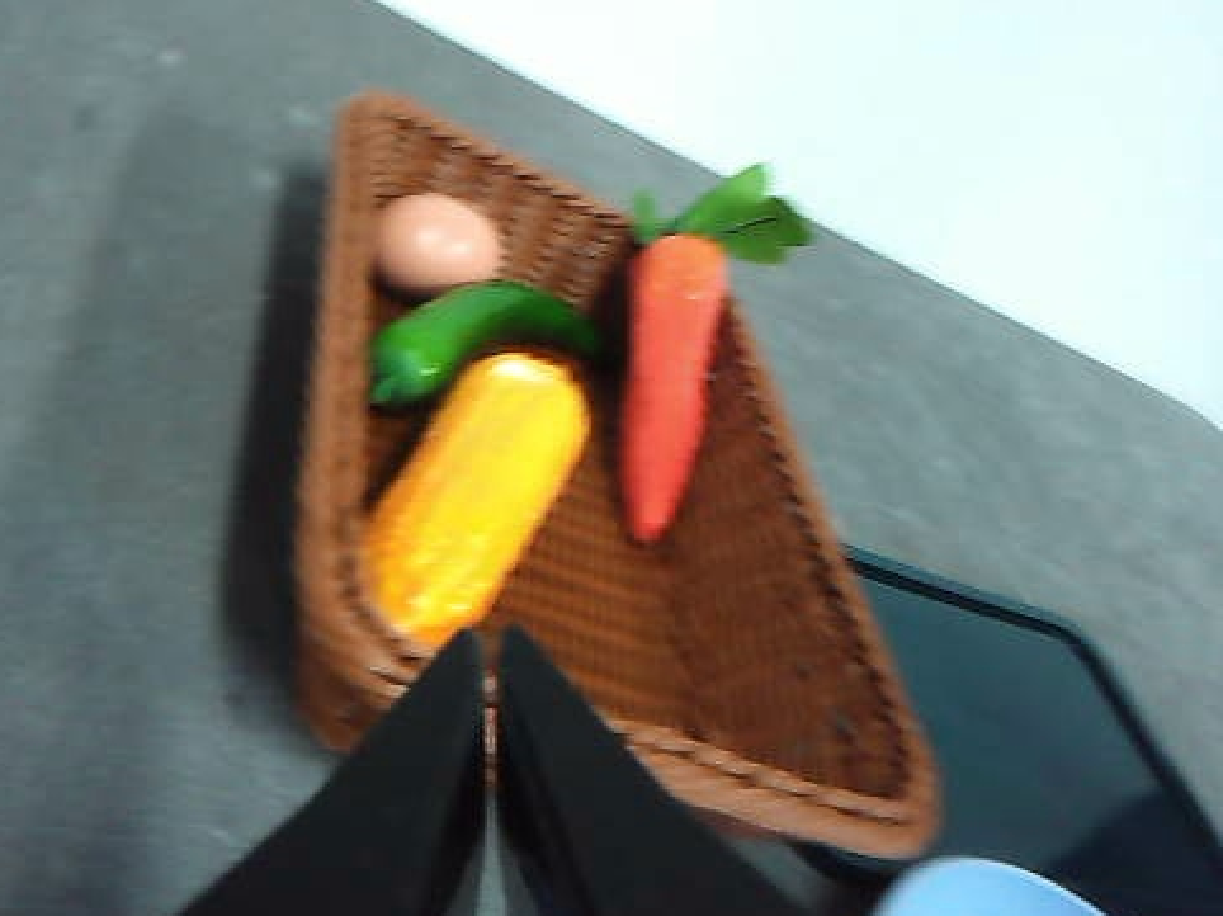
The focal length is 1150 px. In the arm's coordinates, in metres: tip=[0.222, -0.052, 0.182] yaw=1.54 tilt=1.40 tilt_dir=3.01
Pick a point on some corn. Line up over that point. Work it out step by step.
Corn: at (473, 496)
Spot straight below the gripper: below the picture
Error right in the picture ≈ 0.048 m
Error up in the picture ≈ 0.171 m
Picture right, in the arm's axes = (cos(yaw), sin(yaw)) = (cos(1.54), sin(1.54)) = (0.031, 1.000)
Picture up, in the arm's axes = (-sin(yaw), cos(yaw)) = (-1.000, 0.031)
Move = error right × picture right + error up × picture up = 0.048 × (0.031, 1.000) + 0.171 × (-1.000, 0.031) = (-0.170, 0.053) m
Target = tip + move = (0.222, -0.052) + (-0.170, 0.053) = (0.052, 0.001) m
Distance to move = √((-0.170)² + 0.053²) = 0.178 m
Already lined up (within 0.02 m)? 0.178 ≥ 0.02, so no
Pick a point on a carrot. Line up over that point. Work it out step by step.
Carrot: at (668, 384)
Spot straight below the gripper: below the picture
Error right in the picture ≈ 0.133 m
Error up in the picture ≈ 0.295 m
Picture right, in the arm's axes = (cos(yaw), sin(yaw)) = (cos(1.54), sin(1.54)) = (0.031, 1.000)
Picture up, in the arm's axes = (-sin(yaw), cos(yaw)) = (-1.000, 0.031)
Move = error right × picture right + error up × picture up = 0.133 × (0.031, 1.000) + 0.295 × (-1.000, 0.031) = (-0.291, 0.142) m
Target = tip + move = (0.222, -0.052) + (-0.291, 0.142) = (-0.069, 0.090) m
Distance to move = √((-0.291)² + 0.142²) = 0.324 m
Already lined up (within 0.02 m)? 0.324 ≥ 0.02, so no
